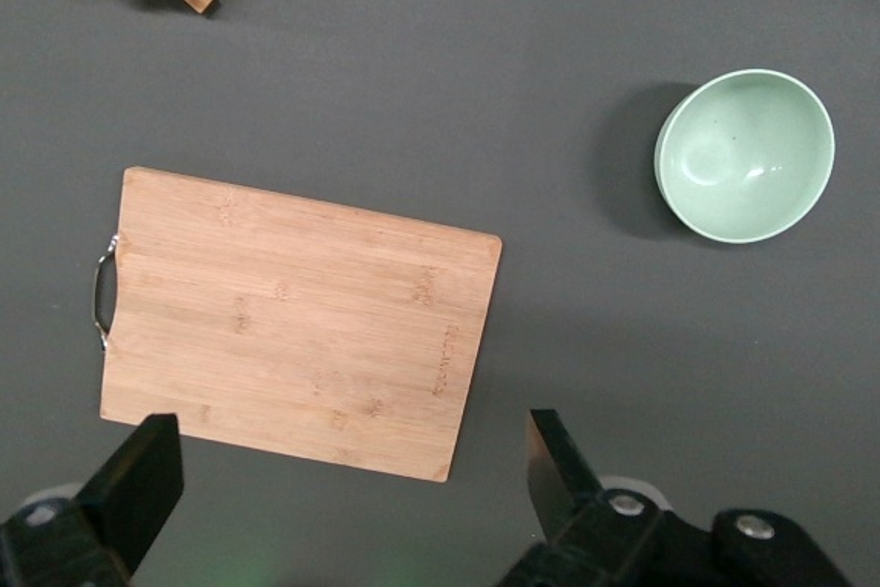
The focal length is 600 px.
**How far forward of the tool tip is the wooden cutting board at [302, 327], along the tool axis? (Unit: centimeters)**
36.2 centimeters

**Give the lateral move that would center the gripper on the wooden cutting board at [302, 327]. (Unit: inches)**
Left by 2.8 inches

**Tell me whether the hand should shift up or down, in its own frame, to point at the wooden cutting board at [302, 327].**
Down

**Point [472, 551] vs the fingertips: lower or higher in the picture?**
Lower

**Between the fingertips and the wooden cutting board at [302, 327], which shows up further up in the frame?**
The wooden cutting board at [302, 327]

